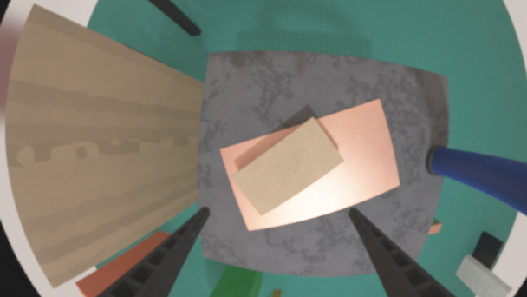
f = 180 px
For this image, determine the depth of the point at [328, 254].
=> Around 41.1 cm
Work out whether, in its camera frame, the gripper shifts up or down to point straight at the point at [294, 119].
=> Up
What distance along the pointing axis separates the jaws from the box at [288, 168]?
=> Around 25.0 cm
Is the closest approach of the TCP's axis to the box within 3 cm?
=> Nope
